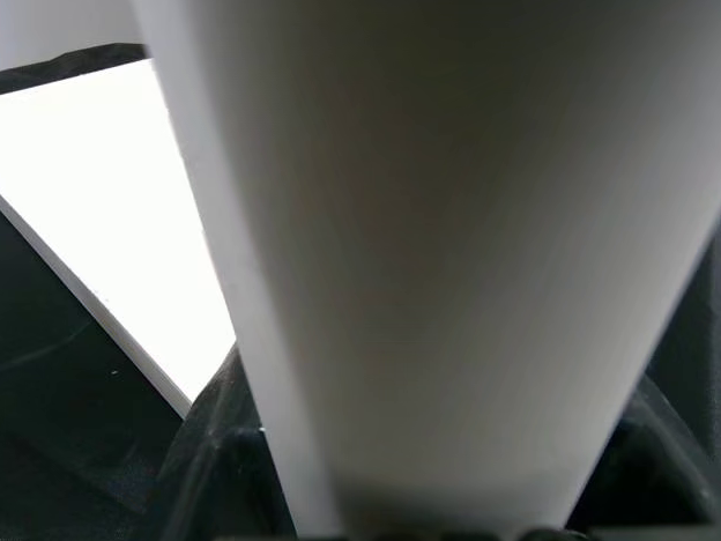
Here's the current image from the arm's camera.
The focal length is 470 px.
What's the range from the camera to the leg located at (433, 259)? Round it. 5cm
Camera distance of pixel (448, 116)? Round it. 4cm
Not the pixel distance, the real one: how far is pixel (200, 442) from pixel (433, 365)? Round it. 3cm
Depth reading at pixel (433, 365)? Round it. 5cm
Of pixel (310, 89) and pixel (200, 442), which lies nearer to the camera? Pixel (310, 89)
